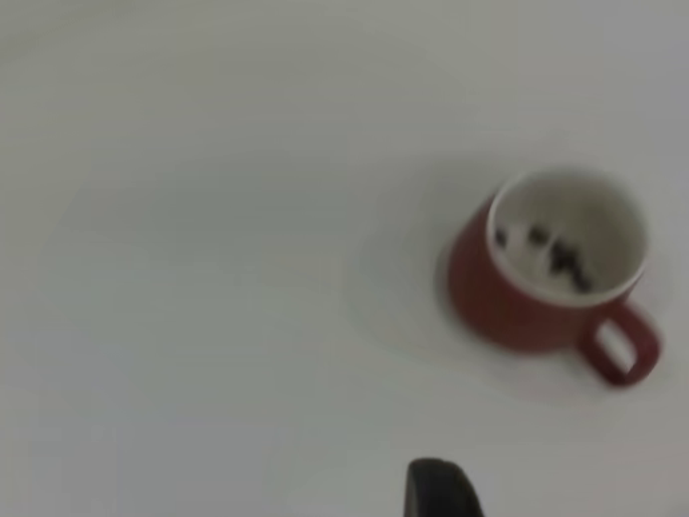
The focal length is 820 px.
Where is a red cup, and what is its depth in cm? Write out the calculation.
Location: (548, 261)
Edge pixels: (538, 351), (599, 175)
Span in the image = sqrt((599 - 538)^2 + (351 - 175)^2) = 186 px
Physical span: about 10.1 cm
Depth = focal length * physical span / span in the image = 820 * 10.1 / 186 = 44.5 cm
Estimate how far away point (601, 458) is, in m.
0.47
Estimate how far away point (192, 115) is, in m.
0.54
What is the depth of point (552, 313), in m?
0.42
